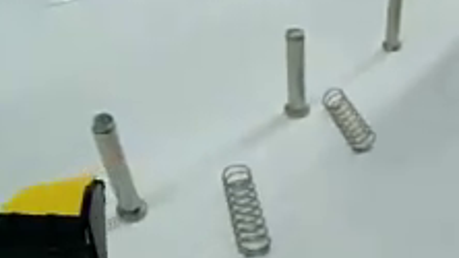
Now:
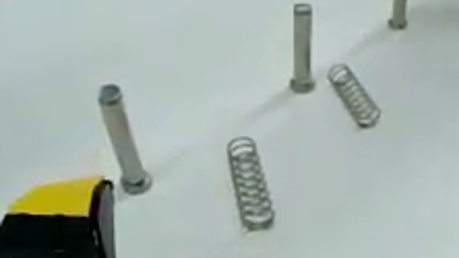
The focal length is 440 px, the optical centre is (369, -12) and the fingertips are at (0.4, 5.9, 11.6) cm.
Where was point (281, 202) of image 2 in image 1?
[276, 228]
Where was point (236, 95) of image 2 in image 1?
[231, 122]
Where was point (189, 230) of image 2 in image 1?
[183, 256]
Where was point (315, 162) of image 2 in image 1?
[310, 187]
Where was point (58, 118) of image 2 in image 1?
[51, 140]
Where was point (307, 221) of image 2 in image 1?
[304, 247]
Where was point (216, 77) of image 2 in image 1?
[209, 103]
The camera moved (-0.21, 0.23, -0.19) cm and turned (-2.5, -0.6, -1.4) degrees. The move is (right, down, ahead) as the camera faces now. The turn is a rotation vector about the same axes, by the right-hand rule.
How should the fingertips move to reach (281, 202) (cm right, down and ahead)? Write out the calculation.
Same point in image 1: (276, 228)
Lens distortion: too large to triangulate
Estimated depth ≈ 19.0 cm
Right of the camera ≈ -4.2 cm
Down from the camera ≈ 10.2 cm
Offset = (right, down, depth) - fingertips = (-4.2, 10.2, 19.0) - (0.4, 5.9, 11.6) = (-4.6, 4.3, 7.4) cm
Between the fingers? no
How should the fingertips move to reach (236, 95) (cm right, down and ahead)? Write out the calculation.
Same point in image 1: (231, 122)
Lens distortion: too large to triangulate
Estimated depth ≈ 26.7 cm
Right of the camera ≈ -8.5 cm
Down from the camera ≈ 6.9 cm
Offset = (right, down, depth) - fingertips = (-8.5, 6.9, 26.7) - (0.4, 5.9, 11.6) = (-8.9, 1.0, 15.1) cm
Between the fingers? no
